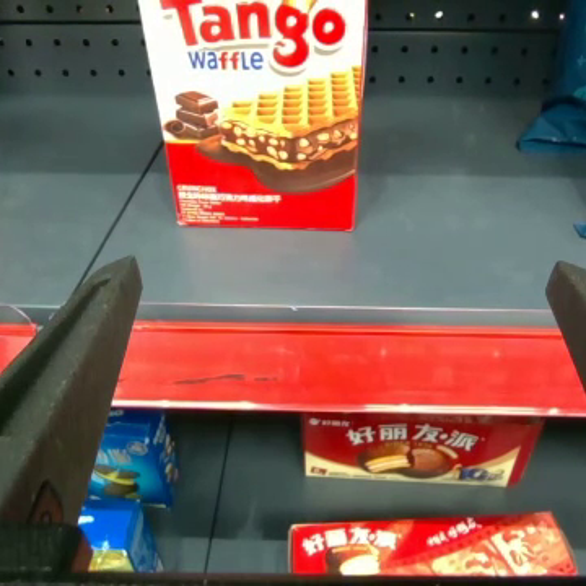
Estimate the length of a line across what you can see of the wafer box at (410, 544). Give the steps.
True span ≈ 26.1 cm
Opposite edges: (290, 544), (567, 544)
Span in pixels = 567 - 290 = 277 px
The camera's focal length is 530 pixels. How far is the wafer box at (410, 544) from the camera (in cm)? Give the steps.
Distance = focal length × true span / span in pixels = 530 × 26.1 / 277 = 49.9 cm
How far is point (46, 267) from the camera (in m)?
0.290
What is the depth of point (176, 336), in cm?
26.1
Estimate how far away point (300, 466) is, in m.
0.668
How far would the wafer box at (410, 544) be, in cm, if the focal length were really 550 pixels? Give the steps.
Distance = focal length × true span / span in pixels = 550 × 26.1 / 277 = 51.8 cm
